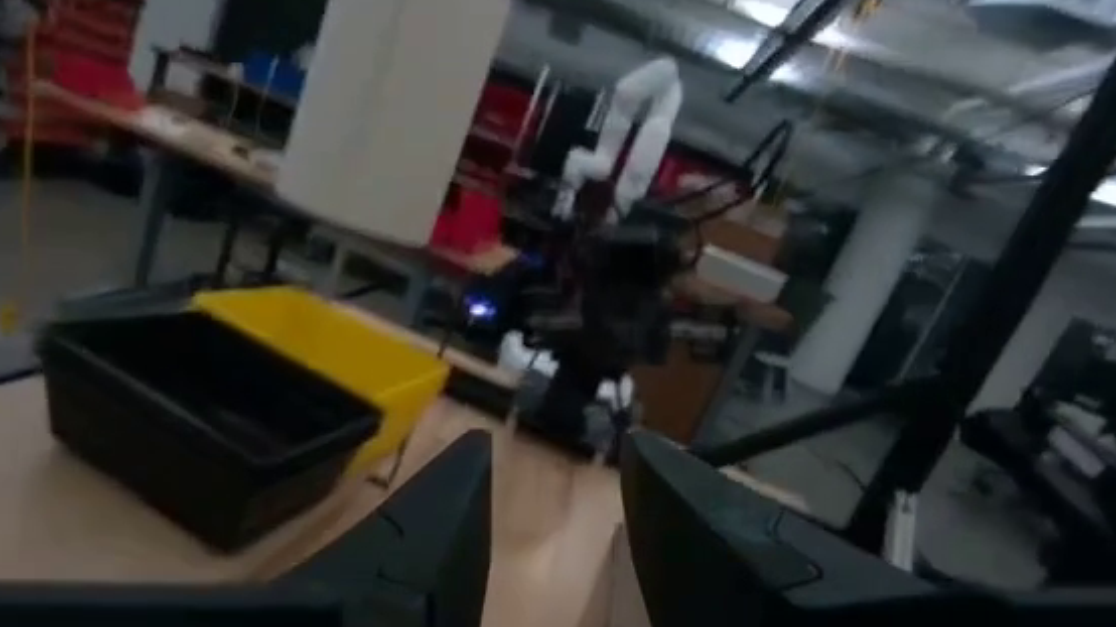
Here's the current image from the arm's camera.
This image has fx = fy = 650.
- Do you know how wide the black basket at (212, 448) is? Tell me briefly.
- Just about 6.5 in.
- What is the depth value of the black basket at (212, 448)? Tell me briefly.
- It's 11.8 in away.
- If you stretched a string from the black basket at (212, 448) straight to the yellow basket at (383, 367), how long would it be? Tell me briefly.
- About 8.6 in, straight-line.
